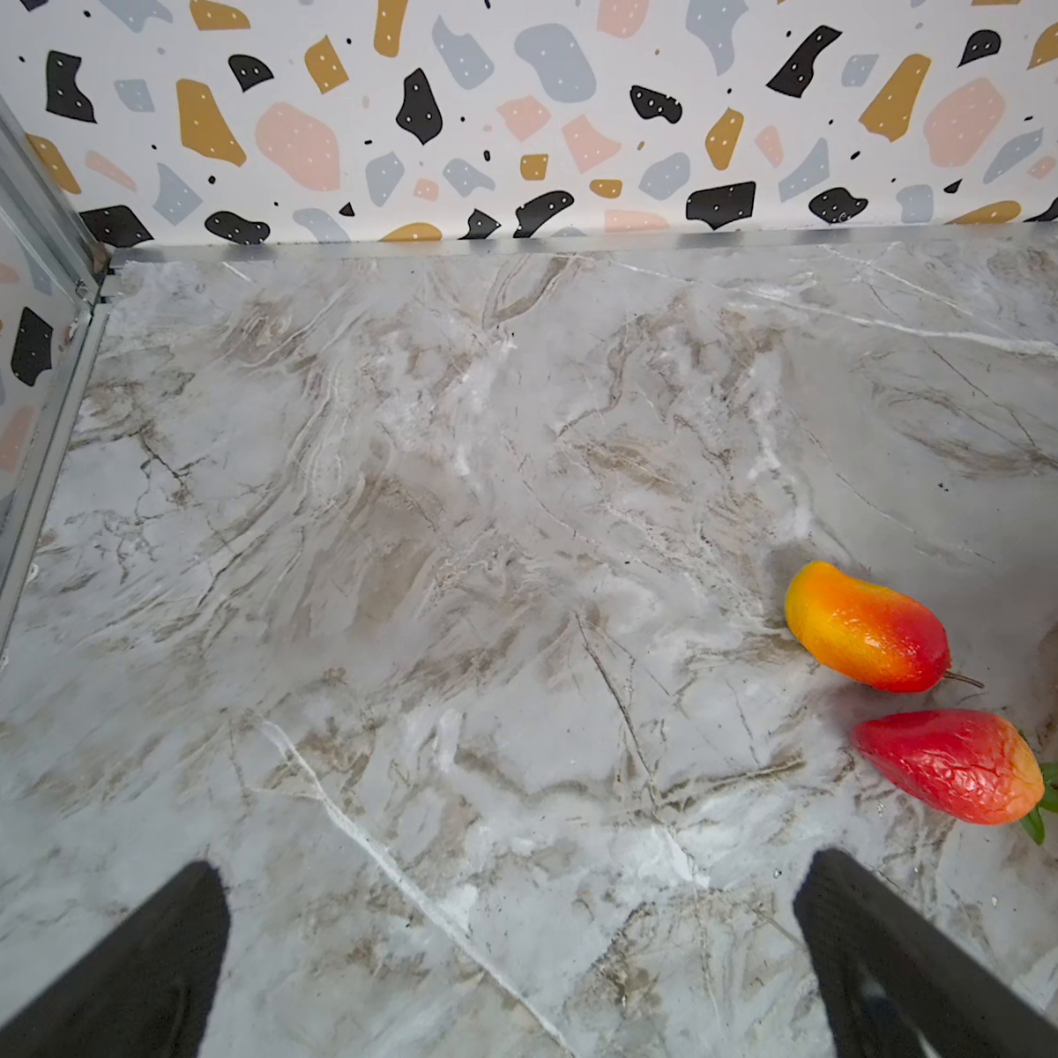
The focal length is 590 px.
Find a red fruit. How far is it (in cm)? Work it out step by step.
Location: (955, 755)
Opposite edges: (930, 806), (972, 711)
Size in the image = √((972 − 930)² + (806 − 711)²) = 104 px
Real size ≈ 4.5 cm
Depth = focal length × real size / size in the image = 590 × 4.5 / 104 = 25.5 cm
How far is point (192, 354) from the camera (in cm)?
42.5
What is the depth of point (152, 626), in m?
0.341
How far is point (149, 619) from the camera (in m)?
0.343
